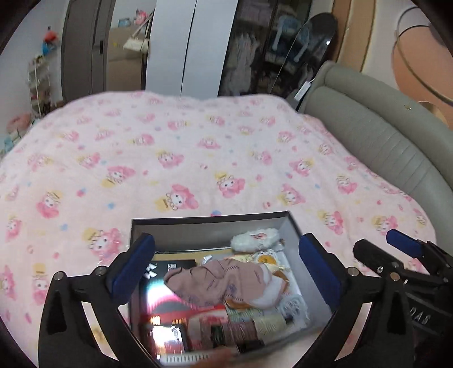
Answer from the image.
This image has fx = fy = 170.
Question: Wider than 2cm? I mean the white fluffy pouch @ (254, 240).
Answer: Yes

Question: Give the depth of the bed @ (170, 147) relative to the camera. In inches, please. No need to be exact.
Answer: 22in.

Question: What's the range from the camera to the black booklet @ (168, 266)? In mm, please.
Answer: I'd say 264mm.

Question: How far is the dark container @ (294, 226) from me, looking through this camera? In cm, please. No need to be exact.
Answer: It's about 31cm away.

